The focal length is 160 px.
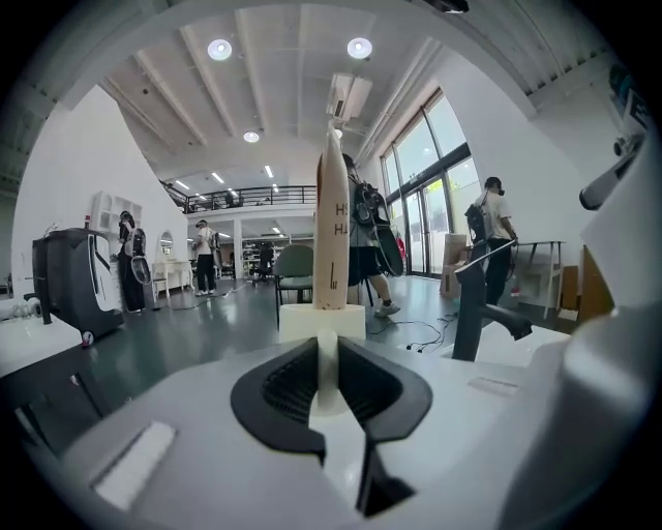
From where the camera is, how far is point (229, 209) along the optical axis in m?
5.38

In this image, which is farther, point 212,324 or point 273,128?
point 273,128

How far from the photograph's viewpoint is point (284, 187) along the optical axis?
243.47 inches

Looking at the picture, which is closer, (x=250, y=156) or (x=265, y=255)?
(x=265, y=255)

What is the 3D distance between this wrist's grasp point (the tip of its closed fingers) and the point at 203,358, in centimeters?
135.6

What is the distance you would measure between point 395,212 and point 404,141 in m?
2.42

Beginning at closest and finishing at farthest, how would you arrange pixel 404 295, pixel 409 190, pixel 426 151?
pixel 404 295 → pixel 426 151 → pixel 409 190

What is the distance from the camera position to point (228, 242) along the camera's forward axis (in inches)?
244.80

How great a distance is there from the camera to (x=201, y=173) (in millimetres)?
5468

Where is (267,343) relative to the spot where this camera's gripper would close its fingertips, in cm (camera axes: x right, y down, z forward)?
(-52.0, 62.1, 106.5)

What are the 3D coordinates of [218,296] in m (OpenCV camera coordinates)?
(-2.257, 0.697, 2.792)

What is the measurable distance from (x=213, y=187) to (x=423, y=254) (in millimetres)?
9774

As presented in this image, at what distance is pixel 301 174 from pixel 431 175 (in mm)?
5239

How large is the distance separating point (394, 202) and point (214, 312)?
577.1cm

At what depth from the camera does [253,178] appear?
6.82 meters

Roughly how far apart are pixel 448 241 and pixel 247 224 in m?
7.06

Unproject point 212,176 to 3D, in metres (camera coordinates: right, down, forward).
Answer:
(-5.715, -4.261, 6.072)

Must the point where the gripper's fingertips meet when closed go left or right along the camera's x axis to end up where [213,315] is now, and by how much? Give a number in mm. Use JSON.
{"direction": "left", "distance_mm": 1547}

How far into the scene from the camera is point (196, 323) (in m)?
1.43

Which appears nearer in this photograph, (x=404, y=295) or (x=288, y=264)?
(x=288, y=264)

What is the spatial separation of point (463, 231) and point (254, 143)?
27.139 feet

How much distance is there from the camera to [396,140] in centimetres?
430.9

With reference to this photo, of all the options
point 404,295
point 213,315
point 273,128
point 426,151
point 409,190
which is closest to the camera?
point 213,315

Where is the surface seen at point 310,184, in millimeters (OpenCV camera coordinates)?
(-784, -3453, 6454)

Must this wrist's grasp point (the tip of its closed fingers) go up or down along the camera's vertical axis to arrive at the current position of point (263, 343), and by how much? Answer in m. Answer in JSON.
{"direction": "down", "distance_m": 0.622}

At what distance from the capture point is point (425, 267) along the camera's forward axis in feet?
12.36

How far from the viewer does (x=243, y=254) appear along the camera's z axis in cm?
588.6
